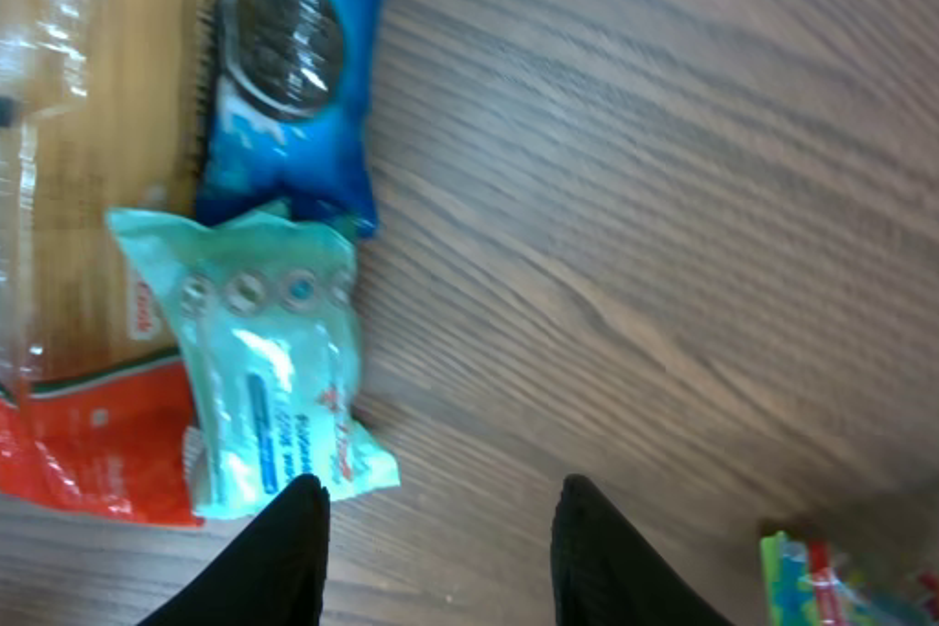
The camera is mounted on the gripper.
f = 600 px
From which side should air be blown at the teal packet at <250, 278> to move it toward the photo's middle, right or left?
left

Could the gripper sweep through the whole left half of the photo and hit the orange cracker pack at <70, 59>?
yes

Which half of the frame is the worse place to drop a tool that must not touch the teal packet at <250, 278>, left or right?
left

In image terms, which way, right or left, should the gripper shift to go from the blue Oreo pack at <298, 10> over to the orange cracker pack at <70, 59>?
left

